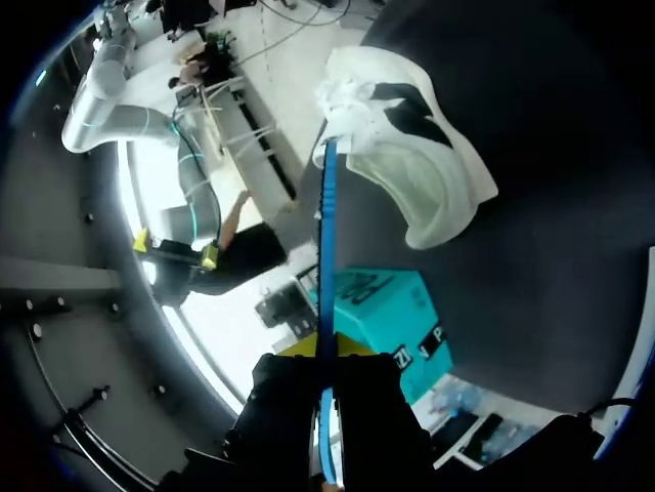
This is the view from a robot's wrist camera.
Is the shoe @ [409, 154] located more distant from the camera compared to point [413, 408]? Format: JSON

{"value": false}

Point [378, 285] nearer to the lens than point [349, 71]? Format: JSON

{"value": false}

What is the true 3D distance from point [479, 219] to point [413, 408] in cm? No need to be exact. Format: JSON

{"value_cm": 320}

